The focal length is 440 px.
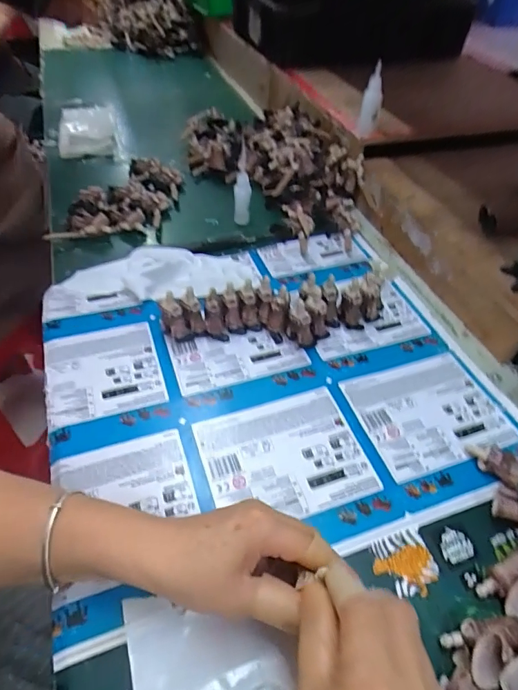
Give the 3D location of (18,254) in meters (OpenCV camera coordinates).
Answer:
(-0.423, -0.158, 0.768)

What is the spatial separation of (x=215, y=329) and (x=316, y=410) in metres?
0.136

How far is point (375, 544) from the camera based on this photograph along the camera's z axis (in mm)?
329

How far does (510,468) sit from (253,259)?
362 mm

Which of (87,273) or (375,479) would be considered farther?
(87,273)

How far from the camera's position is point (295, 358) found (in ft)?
1.472

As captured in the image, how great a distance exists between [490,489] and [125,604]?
0.964 ft

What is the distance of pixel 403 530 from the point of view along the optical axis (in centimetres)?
33.6

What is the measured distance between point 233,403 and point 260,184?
393mm

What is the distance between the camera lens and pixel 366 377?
43.4cm

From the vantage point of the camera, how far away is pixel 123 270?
0.508 m

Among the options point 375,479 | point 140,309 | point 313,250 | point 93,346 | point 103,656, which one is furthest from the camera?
point 313,250

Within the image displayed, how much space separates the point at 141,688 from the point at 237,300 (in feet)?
1.042

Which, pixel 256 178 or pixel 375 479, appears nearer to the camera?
pixel 375 479

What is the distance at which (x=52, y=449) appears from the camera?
0.369 metres

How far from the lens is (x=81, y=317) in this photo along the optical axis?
1.557 feet

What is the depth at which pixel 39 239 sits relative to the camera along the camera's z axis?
2.609 ft

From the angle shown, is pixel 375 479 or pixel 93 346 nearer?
pixel 375 479

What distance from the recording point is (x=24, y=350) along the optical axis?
1214 millimetres

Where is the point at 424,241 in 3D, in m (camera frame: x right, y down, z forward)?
(0.199, -0.124, 0.526)

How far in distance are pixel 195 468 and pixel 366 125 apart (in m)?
0.517

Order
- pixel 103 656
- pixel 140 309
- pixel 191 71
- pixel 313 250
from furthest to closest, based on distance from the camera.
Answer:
pixel 191 71 → pixel 313 250 → pixel 140 309 → pixel 103 656

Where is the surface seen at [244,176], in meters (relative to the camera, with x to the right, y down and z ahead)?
(-0.019, -0.225, 0.582)
